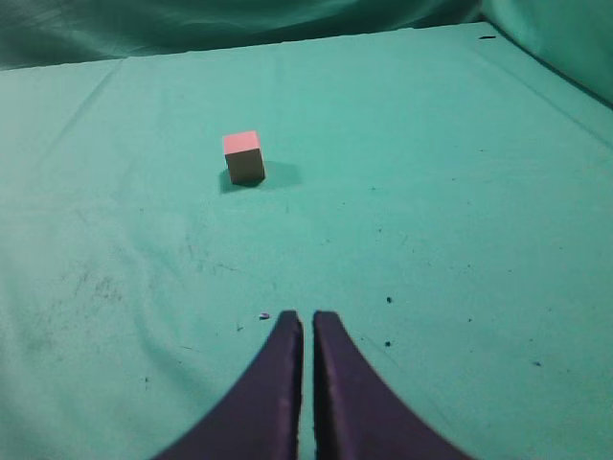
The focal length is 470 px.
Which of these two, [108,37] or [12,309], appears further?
[108,37]

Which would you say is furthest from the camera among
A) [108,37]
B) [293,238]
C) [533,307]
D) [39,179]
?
[108,37]

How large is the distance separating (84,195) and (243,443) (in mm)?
392

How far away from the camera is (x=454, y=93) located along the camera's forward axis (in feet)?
1.598

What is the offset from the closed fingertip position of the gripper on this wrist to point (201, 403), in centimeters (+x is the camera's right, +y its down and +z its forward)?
(-5.4, 7.3, 12.2)

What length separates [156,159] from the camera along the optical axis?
0.442 meters

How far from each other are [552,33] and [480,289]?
0.350 metres

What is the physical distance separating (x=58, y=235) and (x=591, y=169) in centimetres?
41.5

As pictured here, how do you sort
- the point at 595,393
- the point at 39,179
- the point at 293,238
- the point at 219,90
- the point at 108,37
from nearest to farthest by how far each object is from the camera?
1. the point at 595,393
2. the point at 293,238
3. the point at 39,179
4. the point at 219,90
5. the point at 108,37

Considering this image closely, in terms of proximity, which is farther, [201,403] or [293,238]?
[293,238]

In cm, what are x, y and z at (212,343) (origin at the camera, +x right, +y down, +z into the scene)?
(-5.6, 7.6, 27.2)

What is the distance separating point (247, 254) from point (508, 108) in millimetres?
294

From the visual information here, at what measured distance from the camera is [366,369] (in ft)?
0.286

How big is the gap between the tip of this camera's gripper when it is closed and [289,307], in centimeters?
17.1

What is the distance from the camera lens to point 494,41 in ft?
1.897

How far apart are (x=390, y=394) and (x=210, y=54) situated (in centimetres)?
63.5

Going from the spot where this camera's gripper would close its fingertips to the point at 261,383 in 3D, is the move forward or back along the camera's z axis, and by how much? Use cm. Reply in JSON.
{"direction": "back", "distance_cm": 4.0}

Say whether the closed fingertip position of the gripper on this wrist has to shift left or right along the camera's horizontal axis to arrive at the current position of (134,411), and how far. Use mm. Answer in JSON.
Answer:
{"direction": "left", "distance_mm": 88}

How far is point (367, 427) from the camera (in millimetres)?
69

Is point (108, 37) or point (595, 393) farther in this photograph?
point (108, 37)

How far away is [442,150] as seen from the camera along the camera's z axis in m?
0.407

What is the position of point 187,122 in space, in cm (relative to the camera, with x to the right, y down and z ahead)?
(-12.8, -9.5, 49.6)

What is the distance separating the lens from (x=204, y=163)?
0.430 metres

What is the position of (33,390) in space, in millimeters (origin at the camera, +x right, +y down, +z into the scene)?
(-150, 97, 259)

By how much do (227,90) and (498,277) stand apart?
1.247 ft

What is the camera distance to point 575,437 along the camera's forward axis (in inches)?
8.39

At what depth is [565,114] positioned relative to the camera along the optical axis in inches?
17.08
